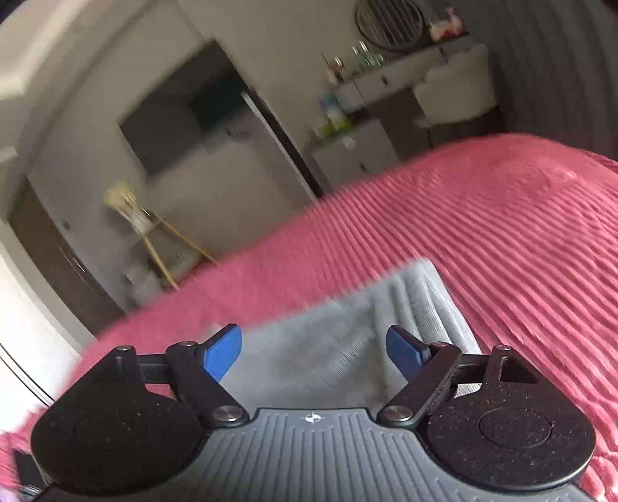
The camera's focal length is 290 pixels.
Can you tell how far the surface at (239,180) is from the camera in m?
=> 2.01 m.
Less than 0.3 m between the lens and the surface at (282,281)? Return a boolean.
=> False
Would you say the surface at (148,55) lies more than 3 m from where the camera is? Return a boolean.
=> False
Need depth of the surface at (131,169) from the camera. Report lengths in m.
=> 1.93 m.
